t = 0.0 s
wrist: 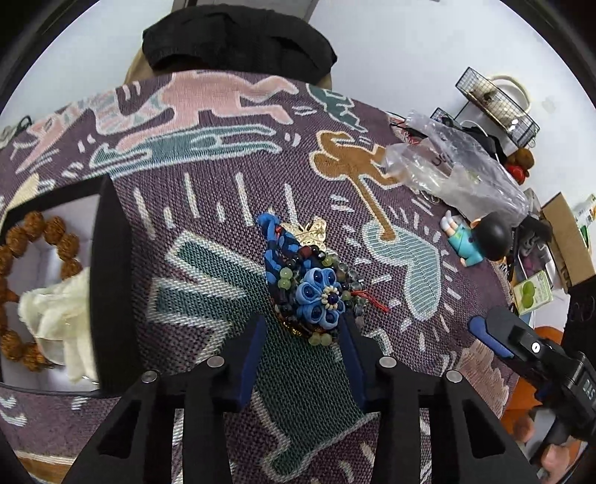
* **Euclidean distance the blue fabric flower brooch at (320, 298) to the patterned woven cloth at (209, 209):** 11 cm
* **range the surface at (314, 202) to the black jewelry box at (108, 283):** 18 cm
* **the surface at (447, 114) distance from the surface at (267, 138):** 70 cm
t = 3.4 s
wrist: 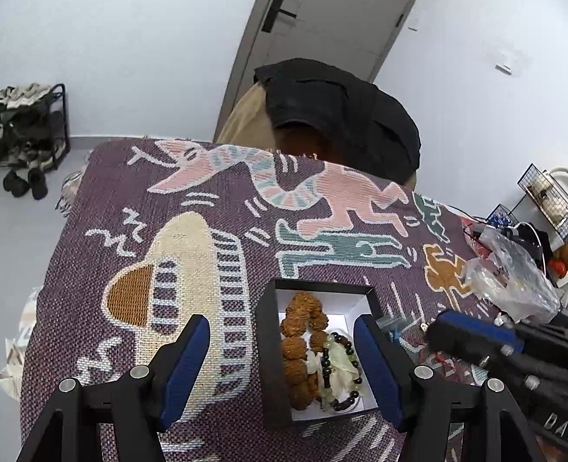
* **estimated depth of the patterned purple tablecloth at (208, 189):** 35 cm
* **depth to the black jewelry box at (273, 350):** 18 cm
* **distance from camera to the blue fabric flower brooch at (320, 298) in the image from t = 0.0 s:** 14 cm
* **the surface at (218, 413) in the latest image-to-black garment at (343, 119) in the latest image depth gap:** 43 cm
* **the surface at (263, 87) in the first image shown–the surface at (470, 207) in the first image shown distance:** 35 cm
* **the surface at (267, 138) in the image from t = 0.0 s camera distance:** 24 cm
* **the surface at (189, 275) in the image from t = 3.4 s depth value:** 25 cm
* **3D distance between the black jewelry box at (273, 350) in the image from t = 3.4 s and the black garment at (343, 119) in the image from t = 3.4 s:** 57 cm
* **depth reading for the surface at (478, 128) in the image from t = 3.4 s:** 87 cm
